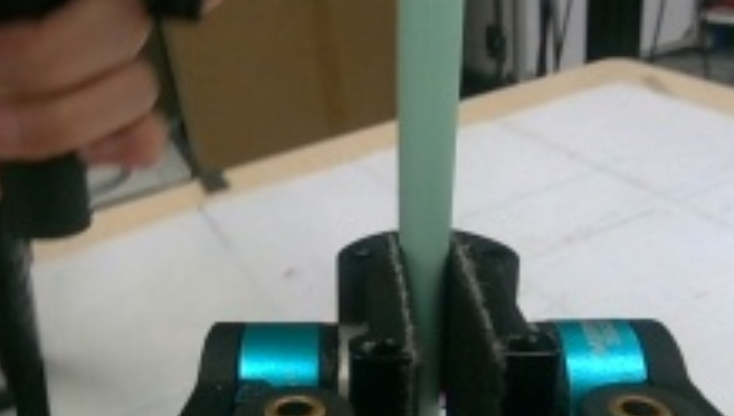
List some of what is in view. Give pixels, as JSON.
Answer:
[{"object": "green handle", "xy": [434, 68]}]

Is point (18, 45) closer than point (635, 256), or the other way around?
point (18, 45)

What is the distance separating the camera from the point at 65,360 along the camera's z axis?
1.247 ft

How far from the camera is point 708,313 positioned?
35.1cm

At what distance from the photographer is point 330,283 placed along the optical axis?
0.42 meters

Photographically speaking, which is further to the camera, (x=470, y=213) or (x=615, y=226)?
(x=470, y=213)

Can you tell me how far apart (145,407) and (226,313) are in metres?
0.08

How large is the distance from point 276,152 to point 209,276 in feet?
5.07

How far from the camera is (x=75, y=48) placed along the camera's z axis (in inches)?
7.84

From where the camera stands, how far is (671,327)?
34.6cm

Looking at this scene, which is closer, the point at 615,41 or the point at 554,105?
the point at 554,105

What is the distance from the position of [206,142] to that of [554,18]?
93.3 centimetres

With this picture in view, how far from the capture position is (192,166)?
2.01 metres

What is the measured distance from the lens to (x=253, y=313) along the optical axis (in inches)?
15.70

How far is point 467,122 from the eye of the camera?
0.62 metres

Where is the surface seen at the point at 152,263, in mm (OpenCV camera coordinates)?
(-139, 36, 466)

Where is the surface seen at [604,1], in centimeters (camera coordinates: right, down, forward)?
(44.8, -38.7, 142.4)

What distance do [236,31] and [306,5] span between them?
0.19 meters
